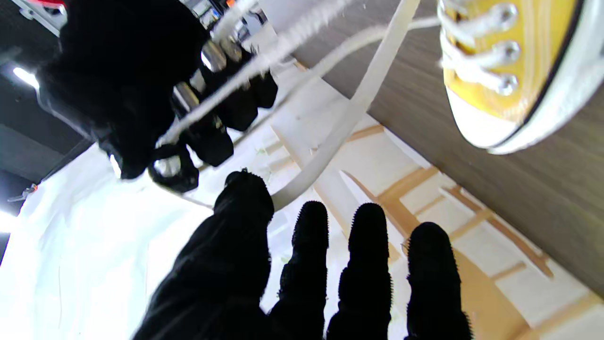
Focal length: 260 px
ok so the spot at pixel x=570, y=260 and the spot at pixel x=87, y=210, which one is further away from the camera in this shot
The spot at pixel x=87, y=210
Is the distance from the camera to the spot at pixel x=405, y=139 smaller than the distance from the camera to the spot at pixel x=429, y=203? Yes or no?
No
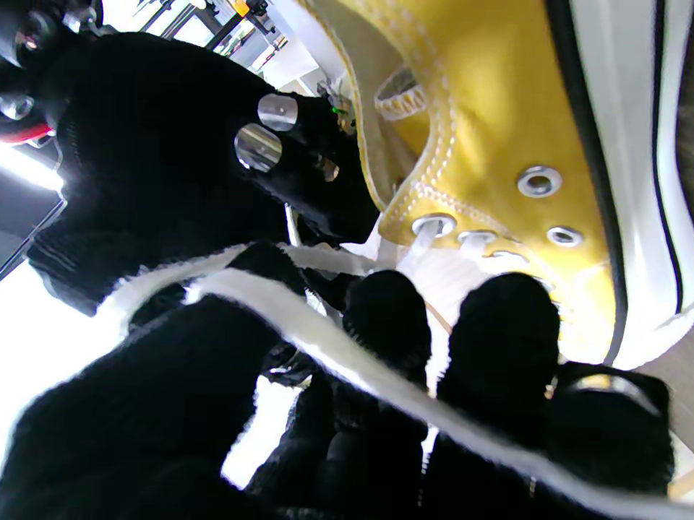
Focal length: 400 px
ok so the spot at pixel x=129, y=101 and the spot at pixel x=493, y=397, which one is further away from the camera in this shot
The spot at pixel x=129, y=101
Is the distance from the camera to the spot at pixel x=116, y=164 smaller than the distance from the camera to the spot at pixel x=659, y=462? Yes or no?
No
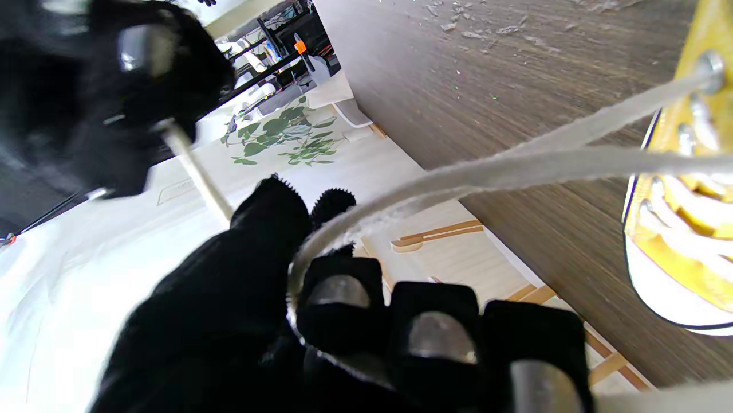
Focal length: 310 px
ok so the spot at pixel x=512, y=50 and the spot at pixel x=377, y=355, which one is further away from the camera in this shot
The spot at pixel x=512, y=50
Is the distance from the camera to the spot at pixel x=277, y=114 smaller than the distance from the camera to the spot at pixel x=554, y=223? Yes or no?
No
